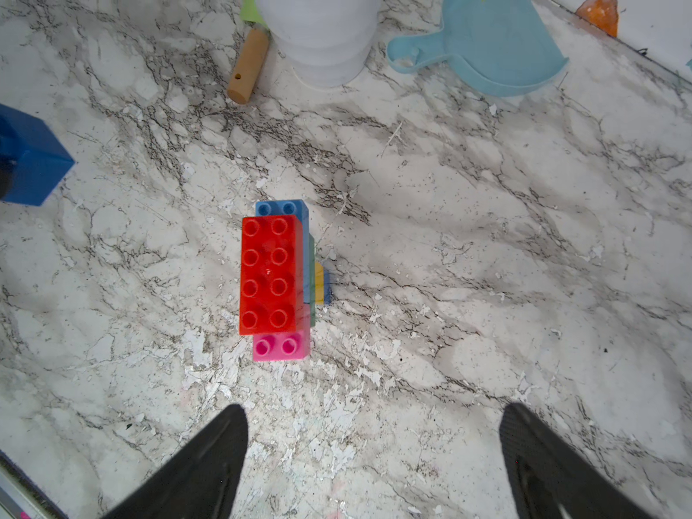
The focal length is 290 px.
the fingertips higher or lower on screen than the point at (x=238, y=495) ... higher
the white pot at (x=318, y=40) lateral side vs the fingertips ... left
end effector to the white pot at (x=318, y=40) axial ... 10 inches
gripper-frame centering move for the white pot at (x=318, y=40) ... left 2 inches and up 5 inches
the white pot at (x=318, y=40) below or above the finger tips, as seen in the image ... above
